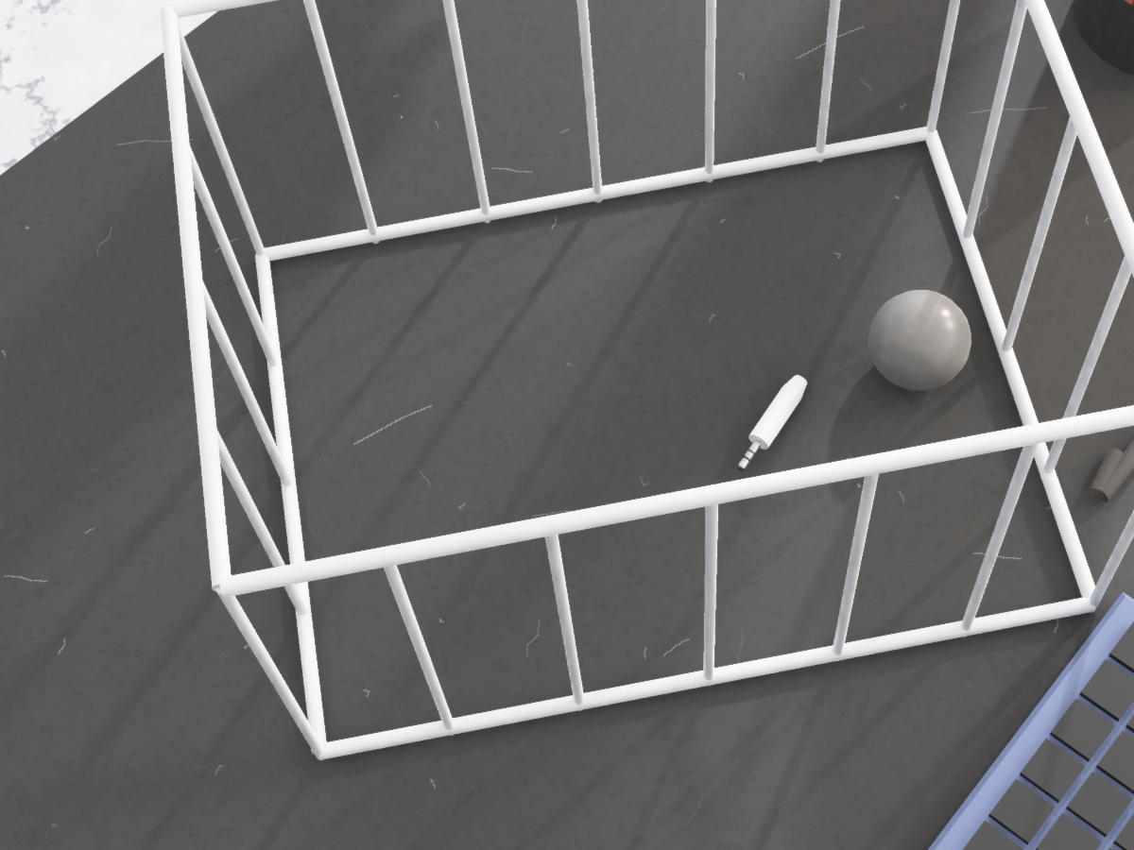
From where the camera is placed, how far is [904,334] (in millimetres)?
692

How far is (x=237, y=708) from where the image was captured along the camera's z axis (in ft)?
2.217

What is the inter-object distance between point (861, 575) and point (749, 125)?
21.8cm

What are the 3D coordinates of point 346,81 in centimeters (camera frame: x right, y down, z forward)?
(-10.0, -15.6, 81.4)

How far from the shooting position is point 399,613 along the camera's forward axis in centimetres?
69.0

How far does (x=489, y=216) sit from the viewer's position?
2.520 feet

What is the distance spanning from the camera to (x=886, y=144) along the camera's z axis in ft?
2.536

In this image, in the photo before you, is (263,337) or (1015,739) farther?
(263,337)

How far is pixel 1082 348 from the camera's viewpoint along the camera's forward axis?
0.726 metres

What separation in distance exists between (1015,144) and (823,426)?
163 millimetres

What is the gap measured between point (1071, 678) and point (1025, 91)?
27.7 centimetres

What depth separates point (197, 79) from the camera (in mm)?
662

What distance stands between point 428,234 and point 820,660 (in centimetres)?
25.2

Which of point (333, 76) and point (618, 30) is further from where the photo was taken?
point (618, 30)

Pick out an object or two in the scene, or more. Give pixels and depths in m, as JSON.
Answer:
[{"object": "plug", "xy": [774, 418], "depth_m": 0.710}]

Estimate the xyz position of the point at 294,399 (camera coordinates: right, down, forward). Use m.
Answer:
(-0.112, -0.011, 0.738)

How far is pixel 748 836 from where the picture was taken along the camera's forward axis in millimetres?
641

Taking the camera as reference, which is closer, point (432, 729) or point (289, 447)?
point (432, 729)
